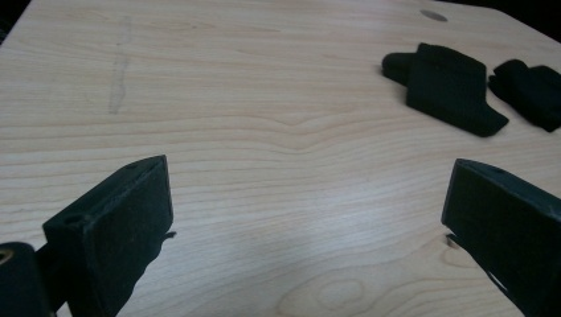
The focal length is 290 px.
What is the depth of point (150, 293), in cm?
12.0
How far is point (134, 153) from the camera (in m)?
0.169
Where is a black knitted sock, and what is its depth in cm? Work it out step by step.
Location: (442, 75)
Opposite edges: (384, 59), (485, 101)
Span in pixels = √((485 − 384)² + (101 − 59)²) = 109 px
True span ≈ 10.1 cm
Depth = focal length × true span ÷ span in pixels = 290 × 10.1 ÷ 109 = 26.9 cm
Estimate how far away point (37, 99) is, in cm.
18.4
